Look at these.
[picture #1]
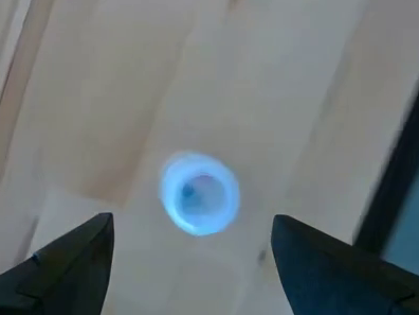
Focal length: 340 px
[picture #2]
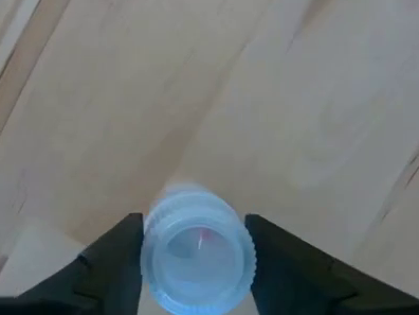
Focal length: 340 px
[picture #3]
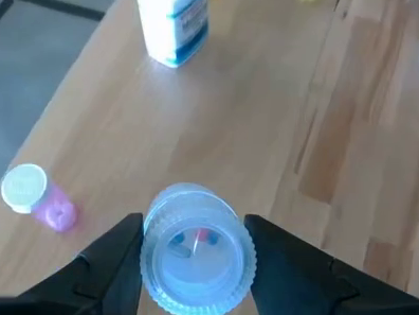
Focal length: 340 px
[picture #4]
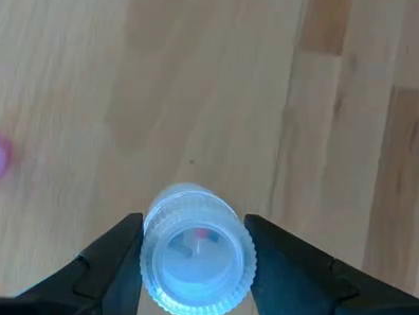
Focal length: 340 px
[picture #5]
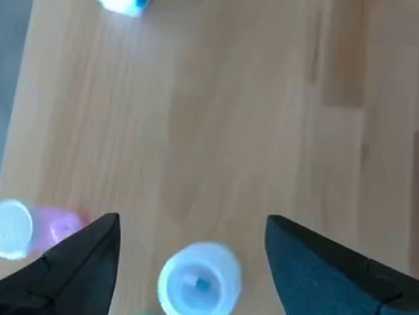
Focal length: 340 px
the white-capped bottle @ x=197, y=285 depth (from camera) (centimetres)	13.7
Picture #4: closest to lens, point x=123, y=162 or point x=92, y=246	point x=92, y=246
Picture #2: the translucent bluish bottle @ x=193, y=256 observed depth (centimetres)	9.0
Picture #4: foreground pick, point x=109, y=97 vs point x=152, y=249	point x=152, y=249
